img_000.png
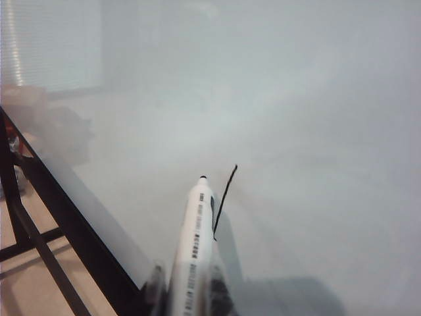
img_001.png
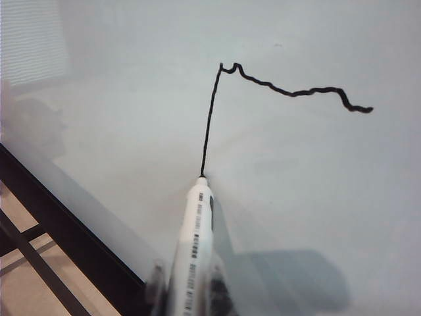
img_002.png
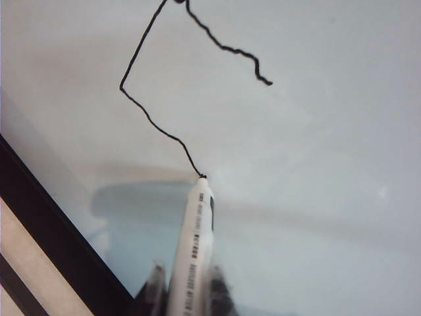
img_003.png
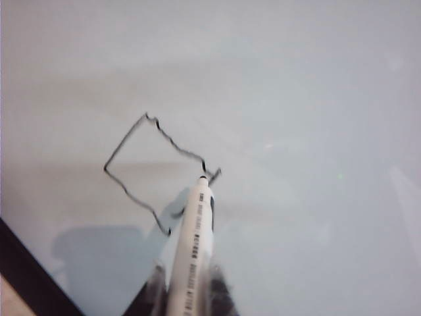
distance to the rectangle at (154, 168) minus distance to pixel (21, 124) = -66 millimeters
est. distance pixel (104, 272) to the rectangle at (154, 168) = 137 millimeters
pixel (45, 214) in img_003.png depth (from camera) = 322 millimeters
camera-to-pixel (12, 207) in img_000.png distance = 1025 millimeters
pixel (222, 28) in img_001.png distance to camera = 139 millimeters
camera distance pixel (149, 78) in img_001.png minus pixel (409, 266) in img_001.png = 68 millimeters
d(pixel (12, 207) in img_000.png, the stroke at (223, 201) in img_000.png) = 1075 millimeters
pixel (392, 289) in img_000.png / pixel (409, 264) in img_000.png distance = 17 millimeters
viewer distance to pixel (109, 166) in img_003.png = 261 millimeters
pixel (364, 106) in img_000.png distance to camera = 132 millimeters
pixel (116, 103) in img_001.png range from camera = 226 millimeters
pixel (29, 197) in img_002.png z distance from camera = 315 millimeters
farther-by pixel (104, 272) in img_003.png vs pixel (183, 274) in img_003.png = 211 millimeters
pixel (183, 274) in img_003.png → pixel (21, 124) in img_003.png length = 294 millimeters
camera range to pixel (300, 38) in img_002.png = 127 millimeters
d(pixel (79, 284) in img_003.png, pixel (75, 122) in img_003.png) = 180 millimeters
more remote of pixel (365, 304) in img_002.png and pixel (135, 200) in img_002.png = pixel (135, 200) in img_002.png
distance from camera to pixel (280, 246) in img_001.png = 166 millimeters
